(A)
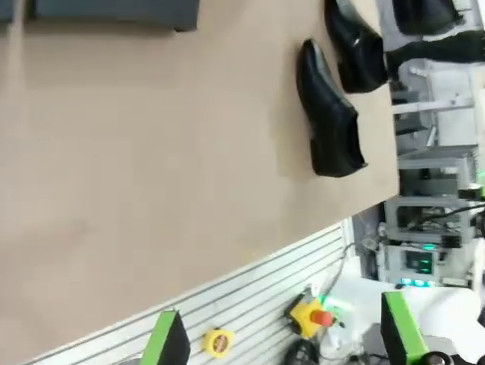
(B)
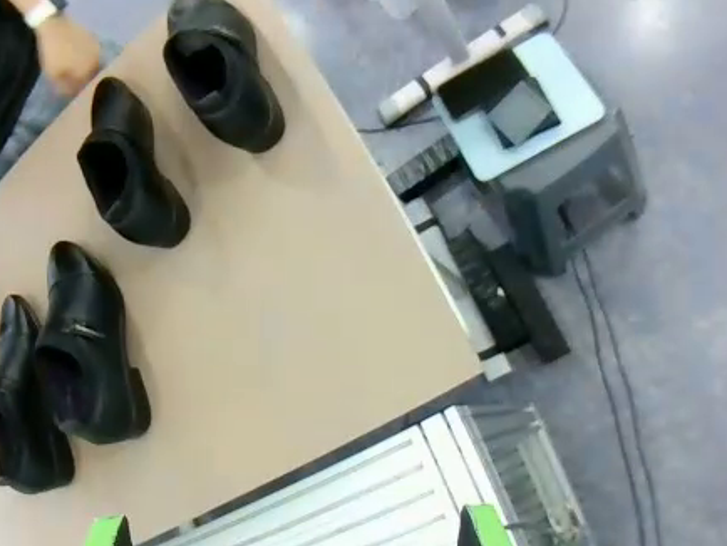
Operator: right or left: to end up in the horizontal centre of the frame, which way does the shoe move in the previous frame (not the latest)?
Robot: left
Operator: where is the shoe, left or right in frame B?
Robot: left
